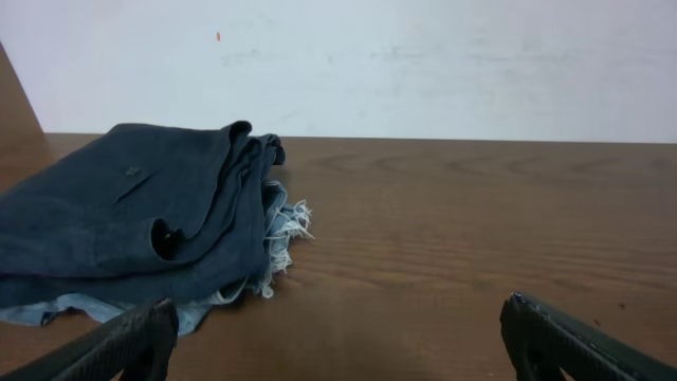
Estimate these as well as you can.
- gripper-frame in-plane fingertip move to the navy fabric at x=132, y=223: 0.139 m to the left, 0.048 m down
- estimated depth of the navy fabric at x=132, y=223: 0.229 m
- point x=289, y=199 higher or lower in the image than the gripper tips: higher
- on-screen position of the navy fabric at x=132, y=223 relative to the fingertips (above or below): above
